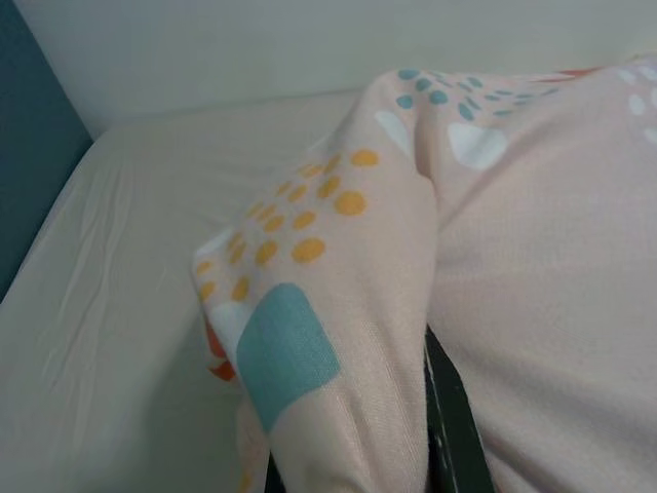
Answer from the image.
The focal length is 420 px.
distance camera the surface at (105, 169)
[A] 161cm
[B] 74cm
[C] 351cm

[B]

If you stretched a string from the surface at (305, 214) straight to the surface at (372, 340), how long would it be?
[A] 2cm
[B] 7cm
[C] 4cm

[C]

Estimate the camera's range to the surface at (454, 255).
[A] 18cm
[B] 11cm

[B]

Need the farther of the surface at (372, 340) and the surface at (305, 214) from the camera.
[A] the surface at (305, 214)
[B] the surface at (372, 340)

[A]

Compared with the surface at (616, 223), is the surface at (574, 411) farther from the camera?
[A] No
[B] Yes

[A]

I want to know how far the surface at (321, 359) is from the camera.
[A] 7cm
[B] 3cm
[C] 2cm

[A]

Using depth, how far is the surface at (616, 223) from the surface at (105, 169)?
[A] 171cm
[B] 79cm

[B]

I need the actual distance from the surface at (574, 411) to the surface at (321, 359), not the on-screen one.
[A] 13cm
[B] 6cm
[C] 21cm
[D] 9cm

[B]

